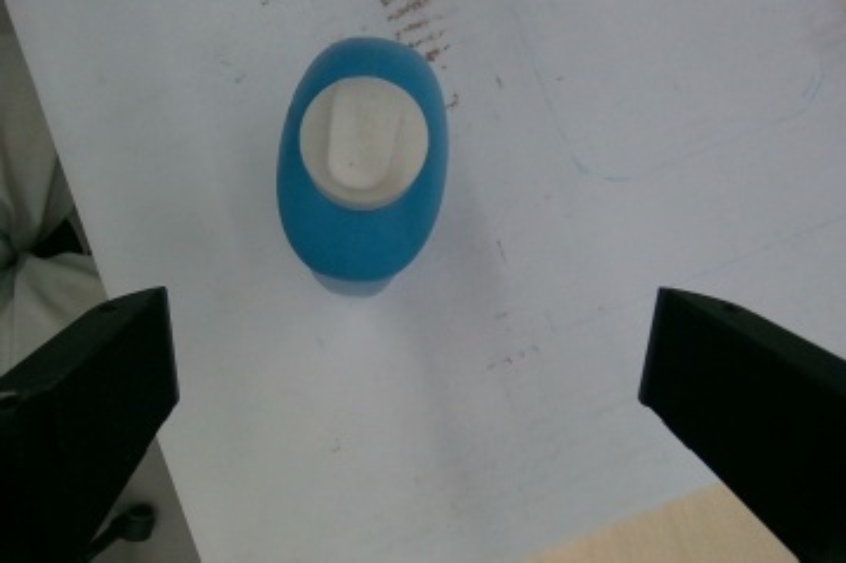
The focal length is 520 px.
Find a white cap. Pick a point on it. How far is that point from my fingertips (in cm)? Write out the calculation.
Where the fingertips would meet: pixel (401, 308), depth ≈ 11.2 cm
White cap: pixel (362, 131), depth ≈ 12.0 cm
Forward = object depth - fingertip depth = 12.0 - 11.2 = 0.8 cm
Right of the fingertips ≈ -0.8 cm
Down from the fingertips ≈ -4.1 cm
Straight-line distance = sqrt(forward^2 + right^2 + down^2) = sqrt(0.8^2 + (-0.8)^2 + (-4.1)^2) = 4.3 cm
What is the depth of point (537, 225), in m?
0.320
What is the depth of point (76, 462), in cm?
6.9
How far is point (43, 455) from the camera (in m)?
0.063
